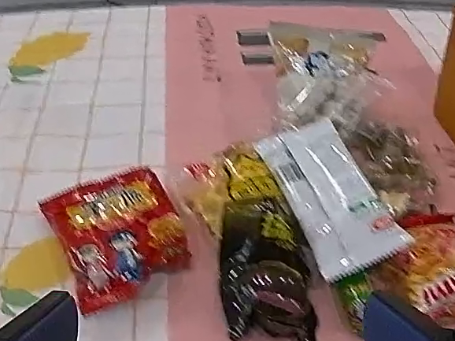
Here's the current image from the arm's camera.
Is the red snack bag @ (119, 230) narrow enough to fit in the gripper, which opens to 0.1 meters? (Y/N) Answer: Y.
Please say which way the red snack bag @ (119, 230) must be moved horizontally for it to be centred in this photo. Answer: Right.
